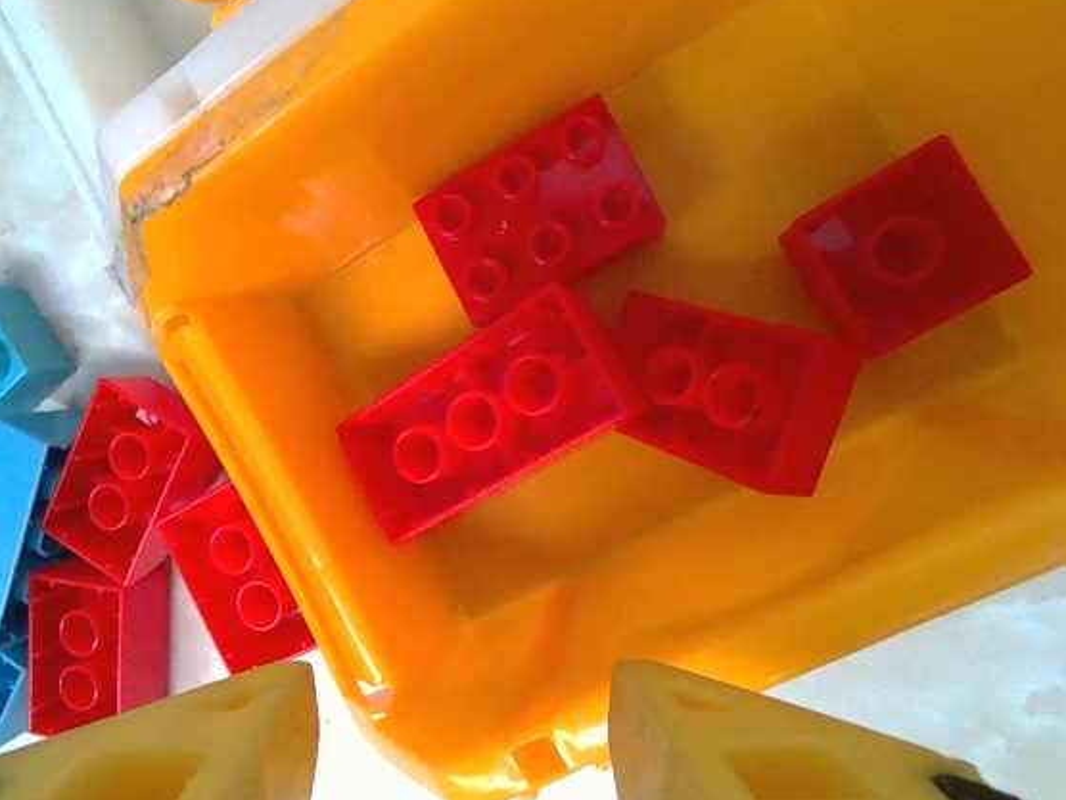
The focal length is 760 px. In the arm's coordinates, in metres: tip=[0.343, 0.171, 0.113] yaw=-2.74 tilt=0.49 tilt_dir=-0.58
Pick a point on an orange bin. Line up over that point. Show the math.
Orange bin: pixel (919, 522)
Spot straight below the gripper: (573, 536)
Error right in the image ≈ 0.059 m
Error up in the image ≈ 0.019 m
Image right, in the arm's axes = (cos(yaw), sin(yaw)) = (cos(-2.74), sin(-2.74)) = (-0.920, -0.391)
Image up, in the arm's axes = (-sin(yaw), cos(yaw)) = (0.391, -0.920)
Move = error right × image right + error up × image up = 0.059 × (-0.920, -0.391) + 0.019 × (0.391, -0.920) = (-0.047, -0.041) m
Target = tip + move = (0.343, 0.171) + (-0.047, -0.041) = (0.296, 0.130) m
Distance to move = √((-0.047)² + (-0.041)²) = 0.062 m
Lined up before the move (within 0.02 m)? 0.062 ≥ 0.02, so no
